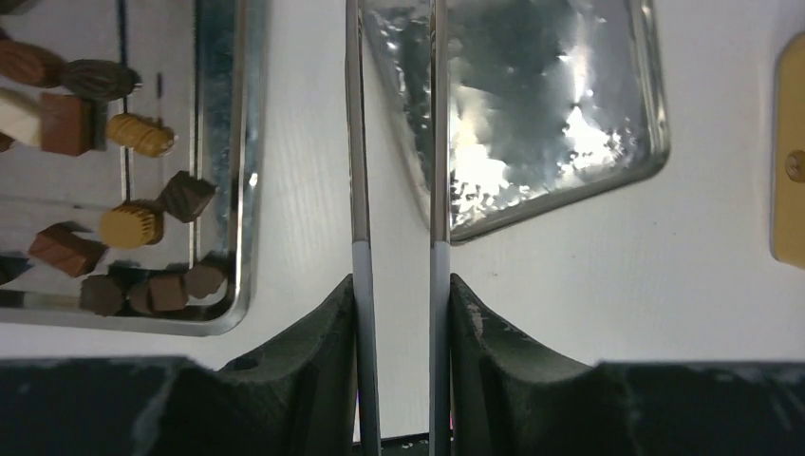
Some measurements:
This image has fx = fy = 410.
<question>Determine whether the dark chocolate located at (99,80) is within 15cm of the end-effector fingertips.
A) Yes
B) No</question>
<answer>B) No</answer>
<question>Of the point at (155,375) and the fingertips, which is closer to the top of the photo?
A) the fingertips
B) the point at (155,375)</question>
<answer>A) the fingertips</answer>
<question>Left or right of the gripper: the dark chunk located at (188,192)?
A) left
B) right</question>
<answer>A) left</answer>
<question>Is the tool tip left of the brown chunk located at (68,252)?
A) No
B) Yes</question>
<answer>A) No</answer>
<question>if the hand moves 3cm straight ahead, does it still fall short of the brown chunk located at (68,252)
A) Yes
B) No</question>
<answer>A) Yes</answer>
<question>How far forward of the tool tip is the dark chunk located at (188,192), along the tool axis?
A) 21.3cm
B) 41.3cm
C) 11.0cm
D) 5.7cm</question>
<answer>C) 11.0cm</answer>
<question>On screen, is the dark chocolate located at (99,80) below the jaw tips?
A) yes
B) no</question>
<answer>B) no</answer>
